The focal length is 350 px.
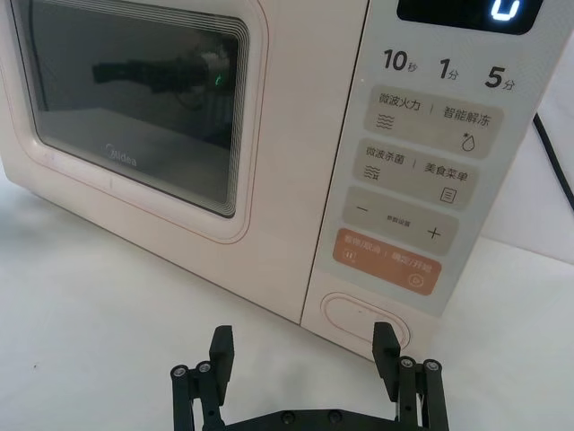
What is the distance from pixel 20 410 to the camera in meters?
0.187

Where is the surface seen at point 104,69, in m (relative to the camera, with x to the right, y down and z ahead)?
(-0.133, -0.108, 0.256)

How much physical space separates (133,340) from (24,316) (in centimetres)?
7.8

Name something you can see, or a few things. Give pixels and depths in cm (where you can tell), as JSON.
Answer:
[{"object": "dark cable", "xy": [552, 161]}, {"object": "orange key", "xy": [388, 266], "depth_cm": 19.7}, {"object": "button", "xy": [362, 319], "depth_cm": 22.0}]

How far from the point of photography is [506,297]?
0.334 meters

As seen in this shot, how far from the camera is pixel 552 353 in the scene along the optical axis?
0.910ft

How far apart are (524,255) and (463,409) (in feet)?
0.859

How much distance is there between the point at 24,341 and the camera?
0.731 ft

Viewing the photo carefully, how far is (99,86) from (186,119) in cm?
8.8

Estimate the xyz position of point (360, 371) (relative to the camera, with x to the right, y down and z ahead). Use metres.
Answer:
(0.051, 0.104, 0.239)

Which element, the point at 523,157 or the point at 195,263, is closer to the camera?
the point at 195,263

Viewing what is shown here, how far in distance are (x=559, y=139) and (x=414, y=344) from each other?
1.027 ft

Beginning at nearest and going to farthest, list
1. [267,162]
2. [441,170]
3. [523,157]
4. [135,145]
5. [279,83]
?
1. [441,170]
2. [279,83]
3. [267,162]
4. [135,145]
5. [523,157]

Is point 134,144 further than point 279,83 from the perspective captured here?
Yes

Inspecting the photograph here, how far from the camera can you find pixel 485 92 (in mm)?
147

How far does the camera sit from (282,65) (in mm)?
186

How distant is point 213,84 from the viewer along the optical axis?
21.5 centimetres

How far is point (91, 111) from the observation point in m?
0.280
